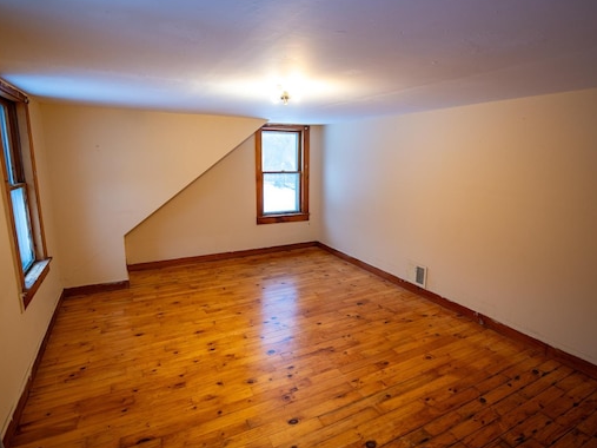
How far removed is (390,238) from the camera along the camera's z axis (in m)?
4.17

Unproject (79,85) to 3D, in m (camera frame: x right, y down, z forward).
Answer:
(-1.58, -1.00, 2.30)

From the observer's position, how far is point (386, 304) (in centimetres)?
356

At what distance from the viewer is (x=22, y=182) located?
2.75m

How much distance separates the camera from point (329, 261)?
5008mm

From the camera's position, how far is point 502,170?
9.42 ft

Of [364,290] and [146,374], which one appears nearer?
[146,374]

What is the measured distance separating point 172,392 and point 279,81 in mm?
2193

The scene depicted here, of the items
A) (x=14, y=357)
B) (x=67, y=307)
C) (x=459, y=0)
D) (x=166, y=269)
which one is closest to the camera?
(x=459, y=0)

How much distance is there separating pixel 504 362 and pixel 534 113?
1.94 m

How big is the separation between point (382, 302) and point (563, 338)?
1.52 meters

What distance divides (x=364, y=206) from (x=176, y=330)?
2.83m

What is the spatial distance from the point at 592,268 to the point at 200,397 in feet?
9.40

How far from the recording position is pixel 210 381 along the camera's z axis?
2338 millimetres

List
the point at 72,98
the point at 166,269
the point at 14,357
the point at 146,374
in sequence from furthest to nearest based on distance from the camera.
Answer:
the point at 166,269, the point at 72,98, the point at 146,374, the point at 14,357

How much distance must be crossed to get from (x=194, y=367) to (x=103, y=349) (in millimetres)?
851

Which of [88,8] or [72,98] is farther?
[72,98]

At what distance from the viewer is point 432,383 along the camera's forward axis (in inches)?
91.8

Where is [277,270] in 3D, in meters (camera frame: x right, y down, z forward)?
(-0.30, 0.64, 4.57)

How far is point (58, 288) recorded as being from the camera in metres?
3.40

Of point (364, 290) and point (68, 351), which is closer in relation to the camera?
point (68, 351)

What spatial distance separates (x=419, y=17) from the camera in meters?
1.15

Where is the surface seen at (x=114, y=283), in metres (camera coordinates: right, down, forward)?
(-2.17, 0.70, 3.85)
